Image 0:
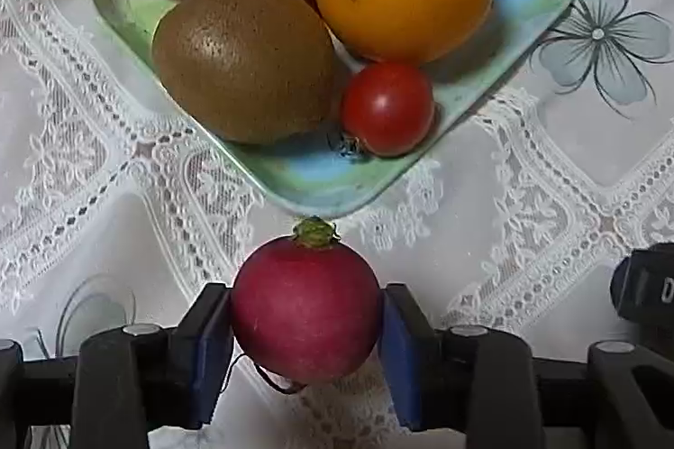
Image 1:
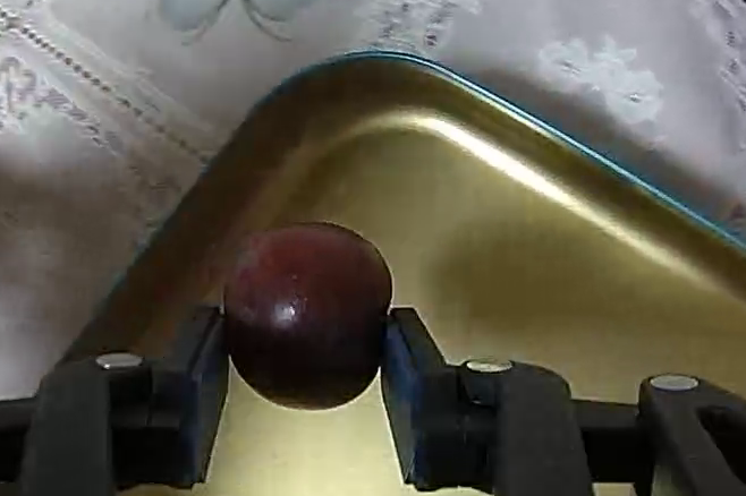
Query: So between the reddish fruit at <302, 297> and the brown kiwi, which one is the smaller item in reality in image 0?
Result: the reddish fruit
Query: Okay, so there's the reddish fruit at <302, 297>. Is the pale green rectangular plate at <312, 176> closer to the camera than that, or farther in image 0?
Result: farther
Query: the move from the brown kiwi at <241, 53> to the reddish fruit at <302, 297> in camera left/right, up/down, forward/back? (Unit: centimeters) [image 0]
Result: right by 2.0 cm, then down by 6.0 cm, then back by 7.8 cm
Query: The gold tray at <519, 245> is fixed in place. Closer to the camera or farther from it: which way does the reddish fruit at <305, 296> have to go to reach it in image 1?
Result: farther
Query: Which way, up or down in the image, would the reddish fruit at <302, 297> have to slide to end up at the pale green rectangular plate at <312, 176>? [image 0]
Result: up
